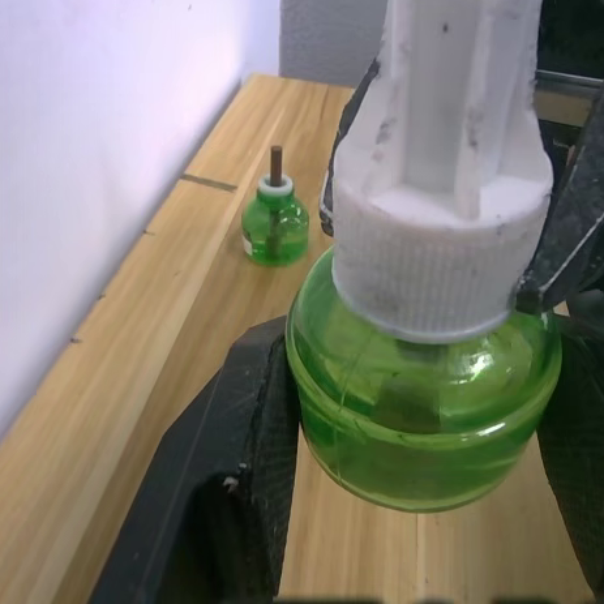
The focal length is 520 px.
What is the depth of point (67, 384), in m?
0.256
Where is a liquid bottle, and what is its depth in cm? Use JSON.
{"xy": [427, 381], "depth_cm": 6.5}
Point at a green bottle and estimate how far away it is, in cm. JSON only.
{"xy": [418, 427], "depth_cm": 6.7}
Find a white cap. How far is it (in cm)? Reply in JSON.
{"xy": [444, 172], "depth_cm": 5.4}
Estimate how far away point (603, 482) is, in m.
0.066
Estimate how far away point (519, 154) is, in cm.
5.6
